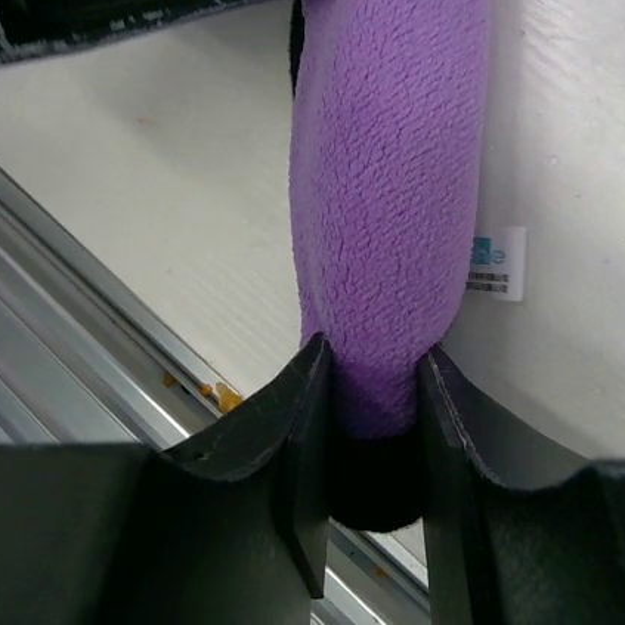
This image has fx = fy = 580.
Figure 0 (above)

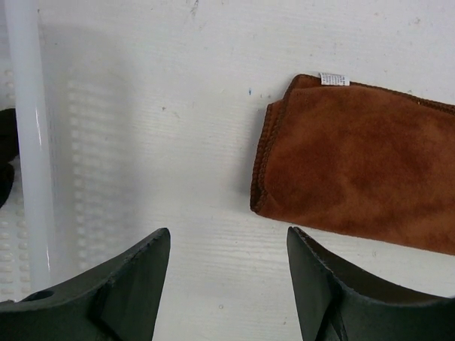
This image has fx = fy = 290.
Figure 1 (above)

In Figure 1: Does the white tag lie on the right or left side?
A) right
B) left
A
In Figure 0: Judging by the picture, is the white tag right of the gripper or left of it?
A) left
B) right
B
